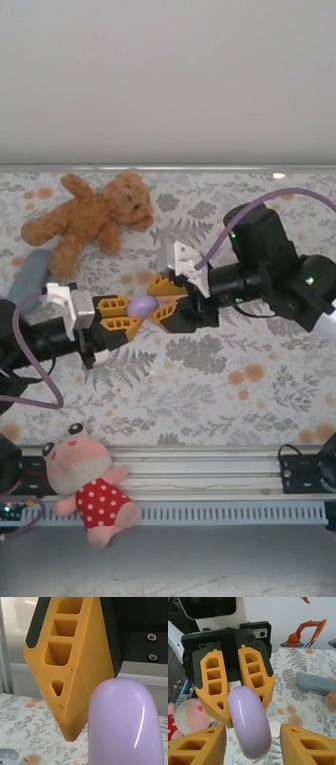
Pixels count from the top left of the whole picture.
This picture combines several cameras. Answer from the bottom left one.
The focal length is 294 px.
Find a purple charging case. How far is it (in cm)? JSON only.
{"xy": [127, 737], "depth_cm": 7.1}
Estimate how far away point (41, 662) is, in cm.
11.4
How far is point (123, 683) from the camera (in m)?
0.082
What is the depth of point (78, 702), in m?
0.114
